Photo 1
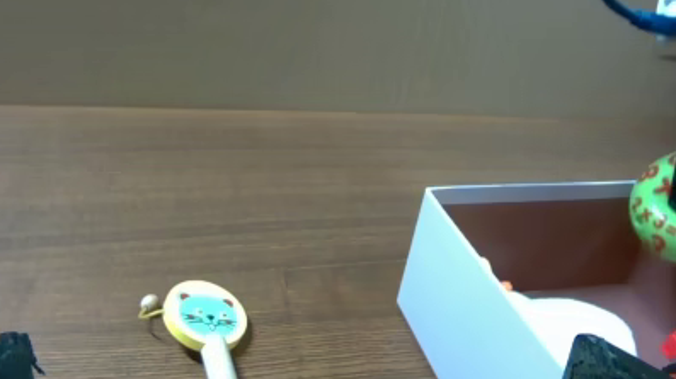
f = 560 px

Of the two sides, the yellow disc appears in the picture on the left.
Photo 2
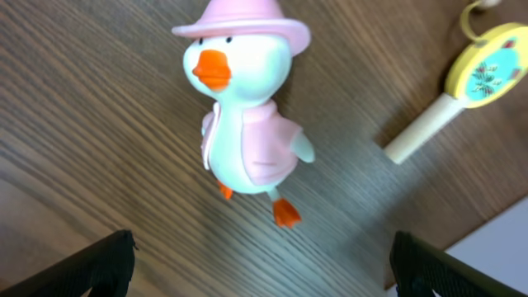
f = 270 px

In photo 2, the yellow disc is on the right.
